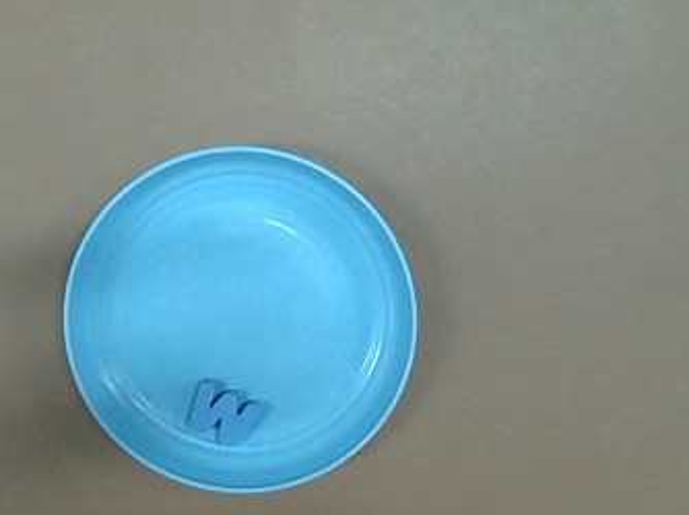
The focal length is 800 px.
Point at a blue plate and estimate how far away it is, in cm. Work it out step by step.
Pixel: (238, 310)
Edge pixels: (64, 319), (415, 319)
Apparent size = 415 - 64 = 351 px
Real size ≈ 19.8 cm
Depth = focal length * real size / apparent size = 800 * 19.8 / 351 = 45.1 cm
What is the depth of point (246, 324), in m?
0.47
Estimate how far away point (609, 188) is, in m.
0.46
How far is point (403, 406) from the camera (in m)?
0.48
